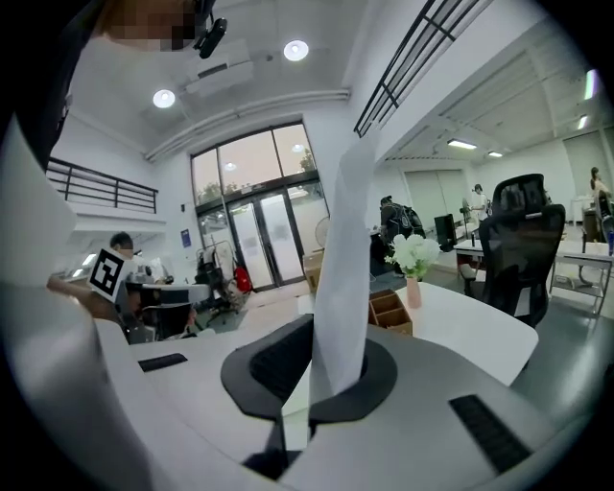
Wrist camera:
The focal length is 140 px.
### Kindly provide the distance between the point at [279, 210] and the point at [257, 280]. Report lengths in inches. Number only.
73.7

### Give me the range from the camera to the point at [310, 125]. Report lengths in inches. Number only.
128.5

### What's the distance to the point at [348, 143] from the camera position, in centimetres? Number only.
334.1

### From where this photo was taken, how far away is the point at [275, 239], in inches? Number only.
139.8

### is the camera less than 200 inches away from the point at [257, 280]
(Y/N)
Y

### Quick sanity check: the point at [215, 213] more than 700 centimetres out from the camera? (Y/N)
N

